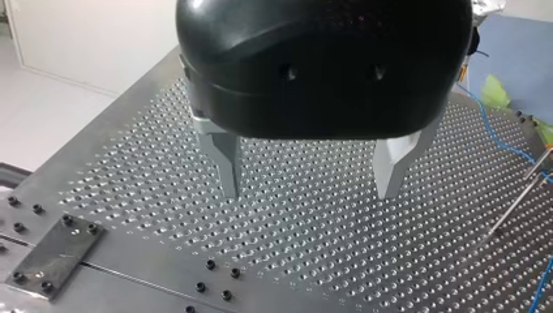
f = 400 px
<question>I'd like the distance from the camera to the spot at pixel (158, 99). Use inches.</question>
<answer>26.7</answer>
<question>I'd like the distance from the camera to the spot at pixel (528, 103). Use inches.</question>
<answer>39.8</answer>
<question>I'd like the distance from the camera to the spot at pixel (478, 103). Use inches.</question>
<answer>36.9</answer>
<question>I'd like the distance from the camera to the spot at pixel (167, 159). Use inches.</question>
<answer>22.6</answer>
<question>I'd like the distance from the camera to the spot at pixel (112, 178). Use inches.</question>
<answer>20.7</answer>
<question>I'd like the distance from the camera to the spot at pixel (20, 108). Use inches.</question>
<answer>63.2</answer>
